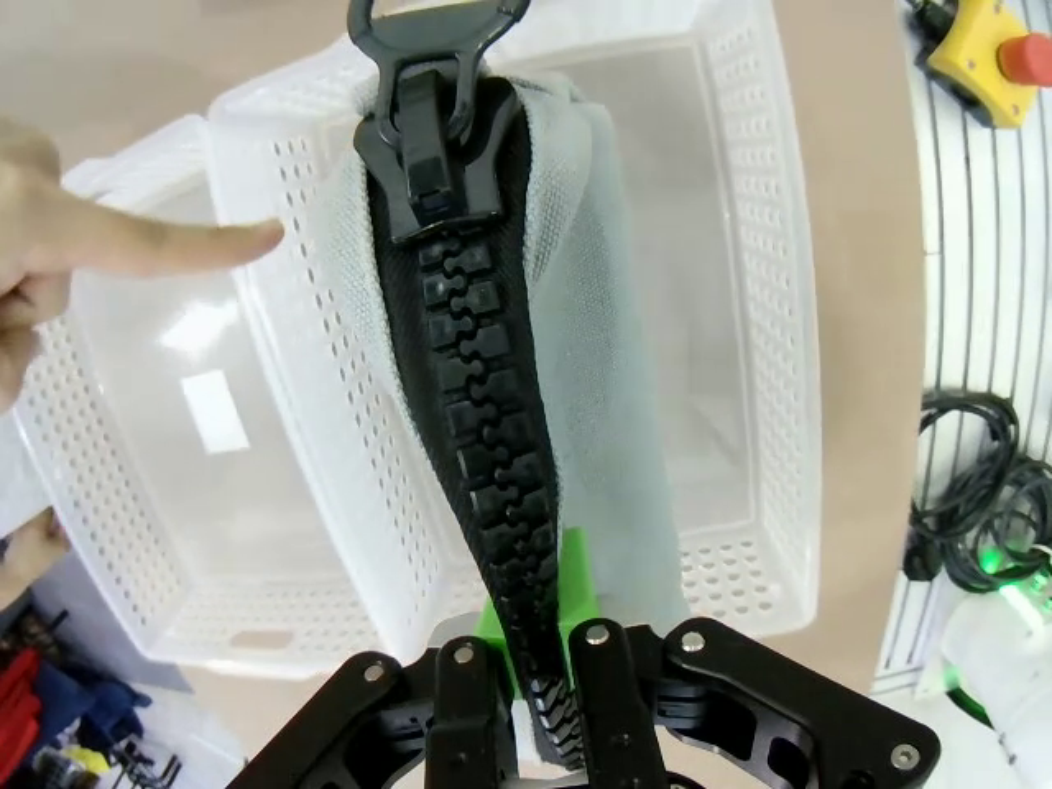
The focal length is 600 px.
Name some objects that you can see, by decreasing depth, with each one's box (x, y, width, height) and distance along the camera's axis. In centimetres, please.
dark blue cloth: [30, 661, 121, 95]; 192.5 cm
black cable coil: [911, 391, 141, 202]; 42.1 cm
white plastic basket: [16, 117, 360, 562]; 33.6 cm
white plastic basket: [209, 0, 611, 654]; 23.7 cm

